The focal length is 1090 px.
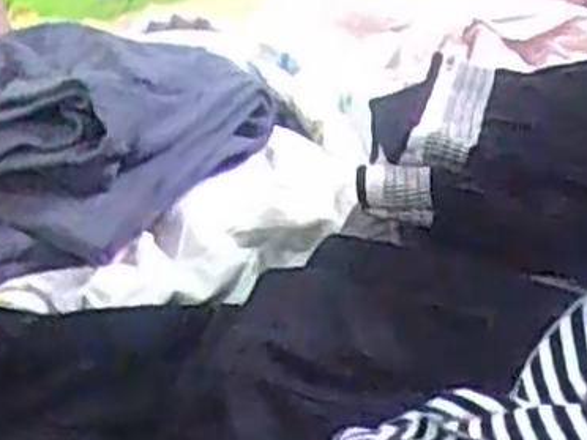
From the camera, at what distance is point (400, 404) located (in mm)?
623

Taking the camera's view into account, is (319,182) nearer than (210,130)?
No

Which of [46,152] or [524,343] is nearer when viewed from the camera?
[524,343]

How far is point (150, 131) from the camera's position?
73.3 cm

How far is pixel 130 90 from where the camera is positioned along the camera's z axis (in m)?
0.73

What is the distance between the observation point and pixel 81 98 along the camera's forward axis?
712 millimetres

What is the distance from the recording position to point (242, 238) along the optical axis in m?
0.81

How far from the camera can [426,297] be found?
663 mm

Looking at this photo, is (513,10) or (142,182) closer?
(142,182)

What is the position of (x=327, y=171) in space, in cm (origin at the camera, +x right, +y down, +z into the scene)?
(2.8, -4.0, 89.6)

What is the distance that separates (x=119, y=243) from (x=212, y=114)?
0.426ft

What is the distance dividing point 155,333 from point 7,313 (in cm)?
9.5

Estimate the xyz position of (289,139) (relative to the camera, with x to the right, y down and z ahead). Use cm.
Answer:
(-0.3, -6.7, 91.5)

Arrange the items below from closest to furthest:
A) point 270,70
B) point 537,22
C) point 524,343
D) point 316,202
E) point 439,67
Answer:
point 524,343 < point 439,67 < point 316,202 < point 270,70 < point 537,22

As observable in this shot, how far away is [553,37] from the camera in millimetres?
1146

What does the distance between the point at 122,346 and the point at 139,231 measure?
0.10 metres

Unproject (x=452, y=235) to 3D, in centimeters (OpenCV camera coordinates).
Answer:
(9.8, 1.0, 68.4)

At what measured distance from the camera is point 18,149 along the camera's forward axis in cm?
73.5

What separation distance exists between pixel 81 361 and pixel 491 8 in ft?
2.39

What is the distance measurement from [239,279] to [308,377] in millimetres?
142

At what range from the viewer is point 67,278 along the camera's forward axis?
0.72m

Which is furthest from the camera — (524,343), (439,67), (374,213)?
(439,67)

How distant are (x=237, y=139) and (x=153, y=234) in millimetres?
100
